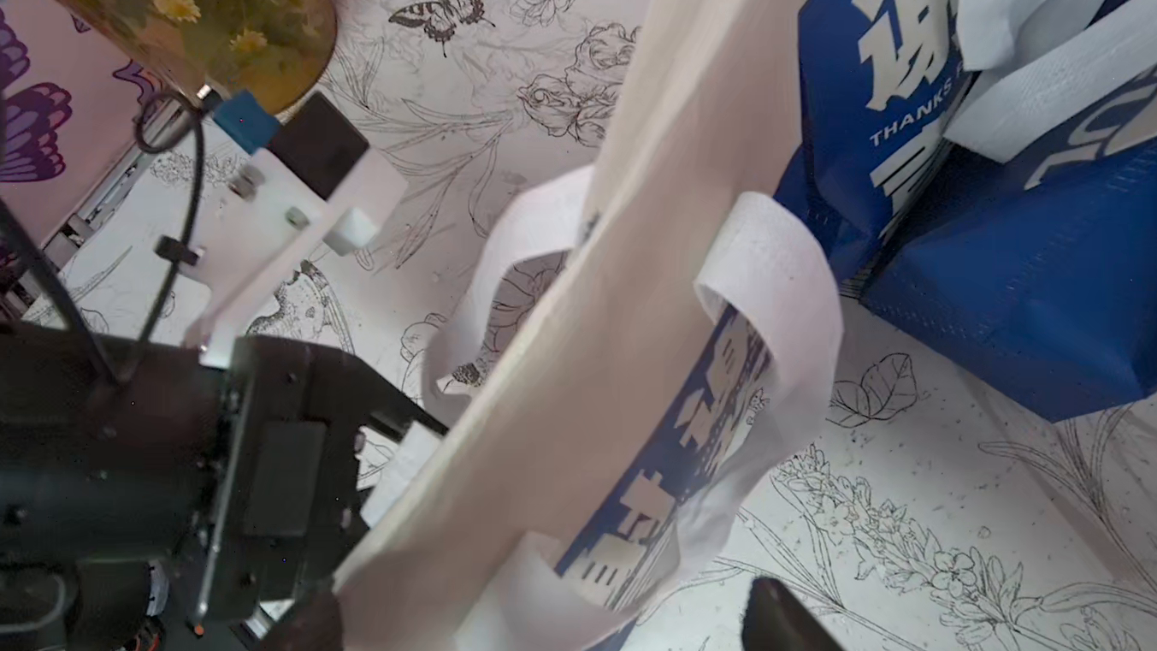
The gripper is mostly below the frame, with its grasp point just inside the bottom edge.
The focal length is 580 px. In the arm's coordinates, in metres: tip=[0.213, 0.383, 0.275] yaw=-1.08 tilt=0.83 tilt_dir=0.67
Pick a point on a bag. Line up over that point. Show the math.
Bag: pixel (1081, 260)
Going straight down, the gripper lands at: (626, 545)
Error right in the image ≈ 0.194 m
Error up in the image ≈ 0.107 m
Image right, in the arm's axes = (cos(yaw), sin(yaw)) = (cos(-1.08), sin(-1.08)) = (0.471, -0.882)
Image up, in the arm's axes = (-sin(yaw), cos(yaw)) = (0.882, 0.471)
Move = error right * image right + error up * image up = 0.194 * (0.471, -0.882) + 0.107 * (0.882, 0.471) = (0.186, -0.121) m
New position = tip + move = (0.213, 0.383) + (0.186, -0.121) = (0.399, 0.262) m
Length of the move = sqrt(0.186^2 + (-0.121)^2) = 0.222 m
Lined up to begin with (within 0.02 m)? 0.222 >= 0.02, so no
